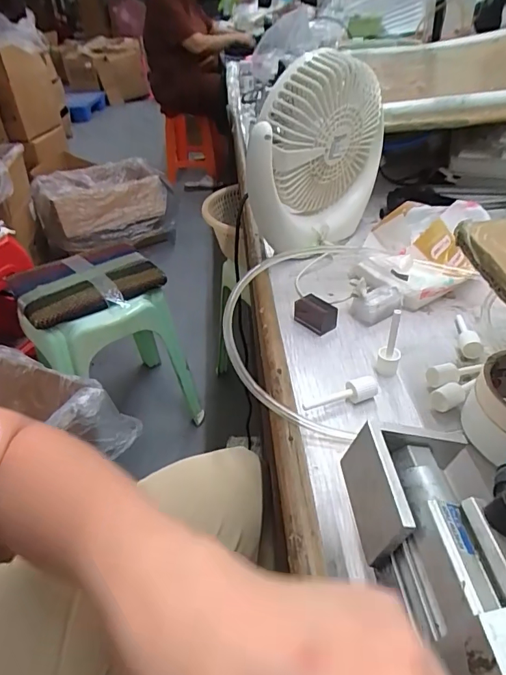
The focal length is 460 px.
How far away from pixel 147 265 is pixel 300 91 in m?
0.735

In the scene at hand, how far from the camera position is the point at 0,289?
1.210m

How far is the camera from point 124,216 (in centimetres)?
209.3

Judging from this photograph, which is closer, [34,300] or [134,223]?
[34,300]

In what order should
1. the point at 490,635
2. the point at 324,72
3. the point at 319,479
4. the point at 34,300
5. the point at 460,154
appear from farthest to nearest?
the point at 34,300, the point at 460,154, the point at 324,72, the point at 319,479, the point at 490,635

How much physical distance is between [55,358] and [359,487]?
0.918 m

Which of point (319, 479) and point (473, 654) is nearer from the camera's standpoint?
point (473, 654)

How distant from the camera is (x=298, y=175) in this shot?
52.6 cm

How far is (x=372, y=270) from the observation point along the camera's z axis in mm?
500

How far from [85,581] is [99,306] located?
89.0cm

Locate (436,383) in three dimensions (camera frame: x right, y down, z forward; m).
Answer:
(0.154, 0.039, 0.386)

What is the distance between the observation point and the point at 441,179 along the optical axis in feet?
2.406

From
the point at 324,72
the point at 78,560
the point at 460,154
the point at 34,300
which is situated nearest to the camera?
the point at 78,560

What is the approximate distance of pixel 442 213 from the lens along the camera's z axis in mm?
524

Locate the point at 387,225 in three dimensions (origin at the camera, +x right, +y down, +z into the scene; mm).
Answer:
(152, -127, 518)

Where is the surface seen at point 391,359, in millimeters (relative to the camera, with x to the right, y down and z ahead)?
(121, 19, 398)

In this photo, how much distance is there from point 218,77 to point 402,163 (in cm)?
187.8

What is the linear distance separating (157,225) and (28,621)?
6.333ft

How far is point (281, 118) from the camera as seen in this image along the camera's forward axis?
1.546 ft

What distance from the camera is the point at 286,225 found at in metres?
0.563

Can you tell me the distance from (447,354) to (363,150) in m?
0.285

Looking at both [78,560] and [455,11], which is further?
[455,11]

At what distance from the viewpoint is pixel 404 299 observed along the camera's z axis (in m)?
0.473
